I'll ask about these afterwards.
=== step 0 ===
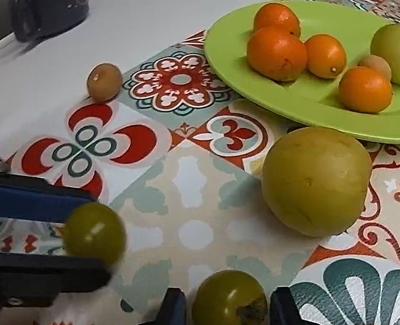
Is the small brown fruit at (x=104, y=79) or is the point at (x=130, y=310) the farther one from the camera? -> The small brown fruit at (x=104, y=79) is farther.
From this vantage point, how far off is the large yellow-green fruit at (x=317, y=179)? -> Maybe 116 mm.
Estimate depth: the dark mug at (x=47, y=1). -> 318 mm, roughly.
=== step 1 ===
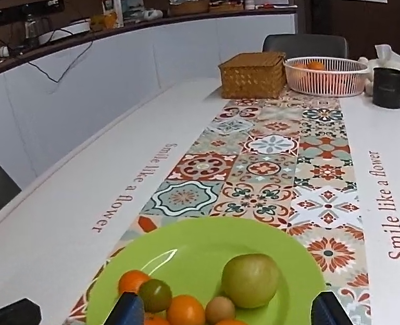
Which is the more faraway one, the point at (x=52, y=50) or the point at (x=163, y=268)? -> the point at (x=52, y=50)
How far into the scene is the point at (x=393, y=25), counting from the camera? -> The camera is 1843 mm from the point at (x=393, y=25).
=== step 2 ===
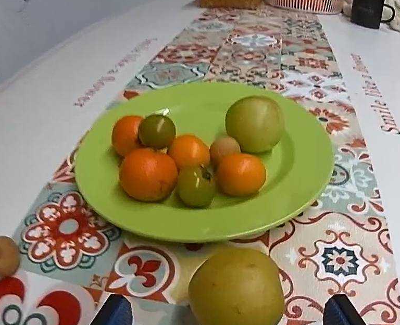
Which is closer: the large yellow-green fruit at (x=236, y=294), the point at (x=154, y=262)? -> Going with the large yellow-green fruit at (x=236, y=294).
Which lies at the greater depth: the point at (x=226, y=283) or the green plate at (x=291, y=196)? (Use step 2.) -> The farther one is the green plate at (x=291, y=196).
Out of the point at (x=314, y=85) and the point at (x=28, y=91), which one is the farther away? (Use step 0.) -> The point at (x=28, y=91) is farther.
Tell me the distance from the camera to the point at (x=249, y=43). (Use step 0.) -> I'd estimate 213 mm.
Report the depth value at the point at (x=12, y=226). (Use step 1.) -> It's 461 mm away.
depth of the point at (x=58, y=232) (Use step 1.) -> 425 mm.
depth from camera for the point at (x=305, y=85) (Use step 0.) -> It's 218 mm away.
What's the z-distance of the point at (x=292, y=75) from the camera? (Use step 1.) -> It's roughly 876 mm from the lens.
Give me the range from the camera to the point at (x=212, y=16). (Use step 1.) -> Around 1844 mm.
